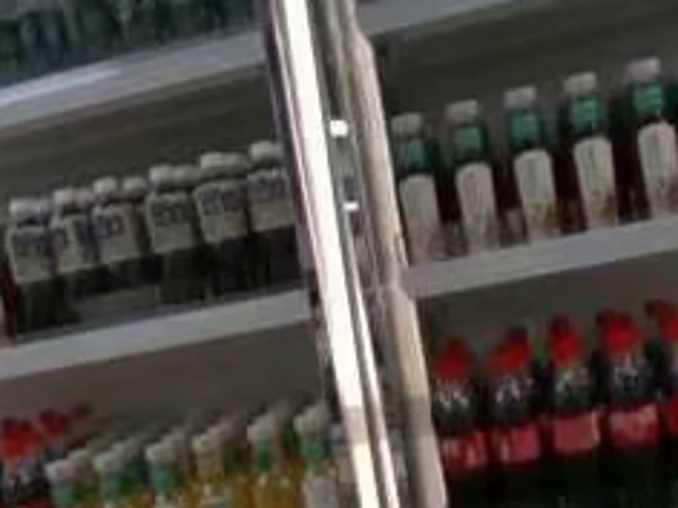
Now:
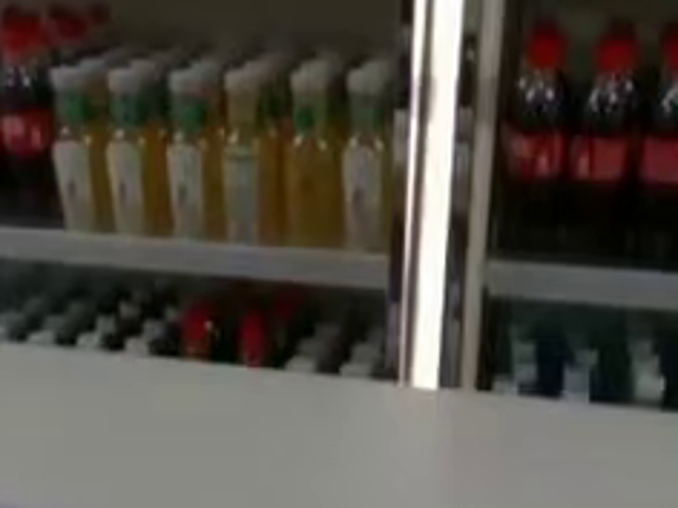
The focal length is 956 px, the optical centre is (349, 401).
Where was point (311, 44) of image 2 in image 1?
[262, 403]
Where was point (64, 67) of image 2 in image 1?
[57, 461]
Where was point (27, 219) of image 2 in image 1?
out of view
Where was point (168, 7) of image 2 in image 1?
[139, 394]
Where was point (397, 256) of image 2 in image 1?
out of view
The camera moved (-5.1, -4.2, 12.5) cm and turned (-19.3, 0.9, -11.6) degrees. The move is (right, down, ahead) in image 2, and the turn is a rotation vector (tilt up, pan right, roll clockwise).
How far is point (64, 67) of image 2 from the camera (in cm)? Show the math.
Same point in image 1: (57, 461)
Lens distortion: small
Without the rotation = (57, 461) rotated by (19.3, -0.9, 11.6) degrees = (54, 67)
Parallax in x = 54 - 64 = -10 px
Pixels from centre = 54 - 349 = -295 px
Depth = (focal length * move right - pixels from centre * move ahead) / parallax = (956 * (-5.1) - (-295) * 12.5) / (-10) = (-4875.6 - (-3687.5)) / (-10) = -1188.1 / (-10) = 118.8 cm
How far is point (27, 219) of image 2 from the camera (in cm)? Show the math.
Same point in image 1: out of view, so can't triangulate
Depth ~ 119.9 cm
